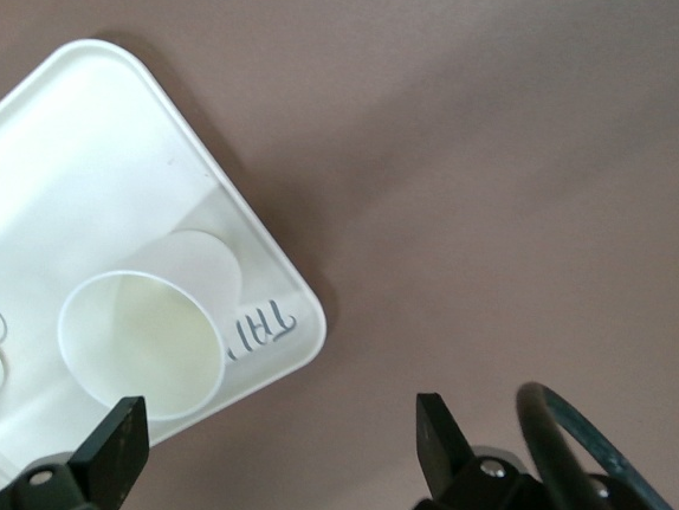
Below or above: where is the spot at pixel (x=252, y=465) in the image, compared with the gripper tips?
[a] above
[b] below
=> b
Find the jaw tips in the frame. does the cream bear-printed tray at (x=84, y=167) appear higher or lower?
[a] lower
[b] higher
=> b
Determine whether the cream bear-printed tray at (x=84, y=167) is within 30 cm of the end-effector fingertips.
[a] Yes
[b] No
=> a
